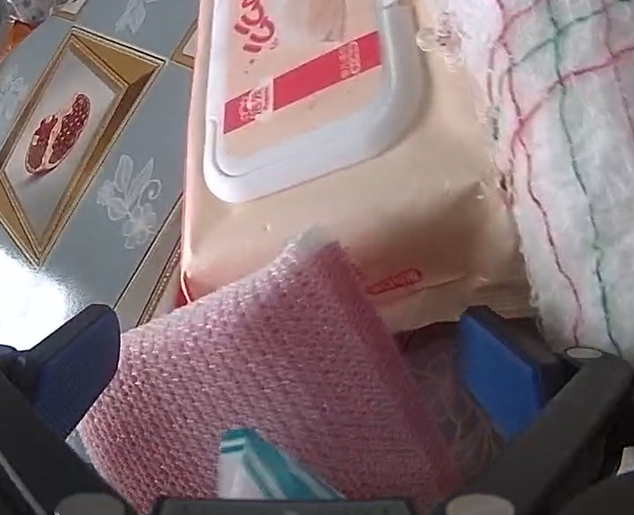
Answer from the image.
**Question:** Give the depth of point (246, 137) relative to the camera.
A: 130 millimeters
B: 51 millimeters
C: 82 millimeters
D: 206 millimeters
**Answer:** D: 206 millimeters

**Question:** Give the depth of point (34, 82) relative to the camera.
A: 426 millimeters
B: 214 millimeters
C: 846 millimeters
**Answer:** A: 426 millimeters

**Question:** Give the depth of point (330, 9) relative to the camera.
A: 432 millimeters
B: 205 millimeters
**Answer:** B: 205 millimeters

**Question:** Give the depth of point (551, 81) relative to the camera.
A: 201 millimeters
B: 94 millimeters
C: 137 millimeters
**Answer:** C: 137 millimeters

**Question:** Give the depth of point (84, 131) relative to the camera.
A: 80 millimeters
B: 169 millimeters
C: 355 millimeters
**Answer:** C: 355 millimeters

